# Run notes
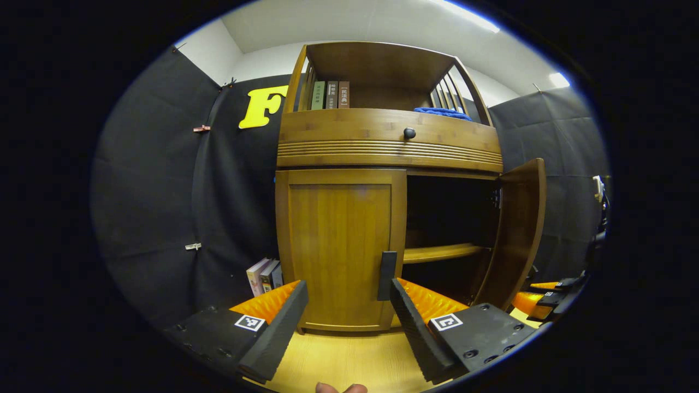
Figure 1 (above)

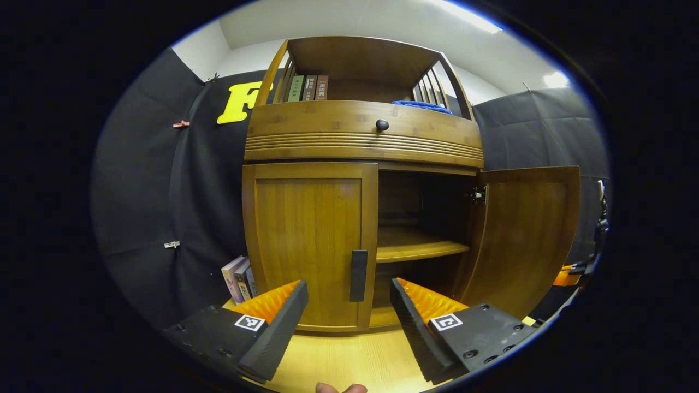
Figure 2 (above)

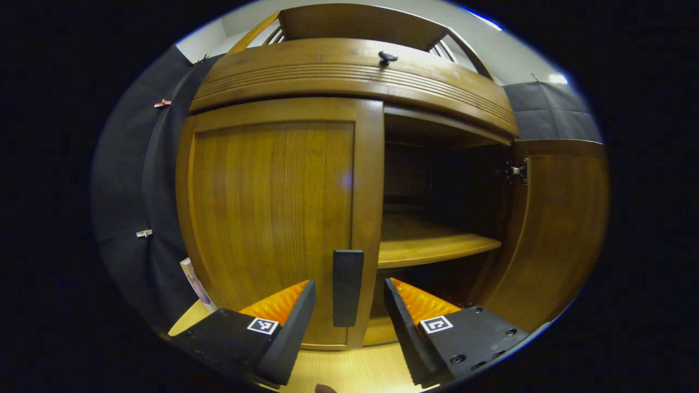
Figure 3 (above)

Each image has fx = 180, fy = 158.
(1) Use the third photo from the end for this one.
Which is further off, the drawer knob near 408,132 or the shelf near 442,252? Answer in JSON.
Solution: {"answer": "shelf"}
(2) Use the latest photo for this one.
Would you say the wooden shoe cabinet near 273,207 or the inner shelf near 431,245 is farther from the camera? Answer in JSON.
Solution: {"answer": "inner shelf"}
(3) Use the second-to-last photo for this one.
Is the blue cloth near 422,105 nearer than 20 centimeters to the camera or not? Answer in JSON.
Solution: {"answer": false}
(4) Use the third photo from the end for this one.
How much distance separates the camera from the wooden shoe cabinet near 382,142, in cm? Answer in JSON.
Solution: {"answer_cm": 34.1}
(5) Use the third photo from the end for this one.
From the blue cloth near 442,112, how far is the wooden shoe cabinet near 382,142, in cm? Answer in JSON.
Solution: {"answer_cm": 28.2}
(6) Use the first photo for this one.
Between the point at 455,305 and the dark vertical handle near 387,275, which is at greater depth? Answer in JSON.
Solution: {"answer": "dark vertical handle near 387,275"}
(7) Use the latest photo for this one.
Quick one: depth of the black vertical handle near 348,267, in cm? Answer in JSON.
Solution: {"answer_cm": 16.6}
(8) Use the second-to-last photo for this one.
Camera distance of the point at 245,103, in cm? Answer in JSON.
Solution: {"answer_cm": 66.9}
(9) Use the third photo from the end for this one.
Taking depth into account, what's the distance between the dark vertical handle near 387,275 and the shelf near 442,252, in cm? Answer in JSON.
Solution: {"answer_cm": 16.9}
